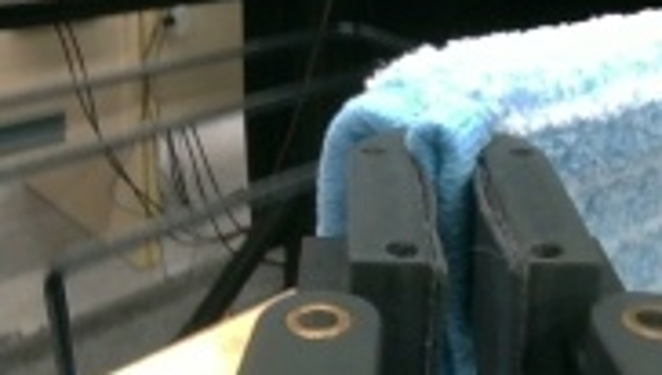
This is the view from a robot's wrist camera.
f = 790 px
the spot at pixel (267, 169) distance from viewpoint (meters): 1.52
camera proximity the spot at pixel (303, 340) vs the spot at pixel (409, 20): spot at pixel (303, 340)
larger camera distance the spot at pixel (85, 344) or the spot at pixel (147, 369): spot at pixel (85, 344)
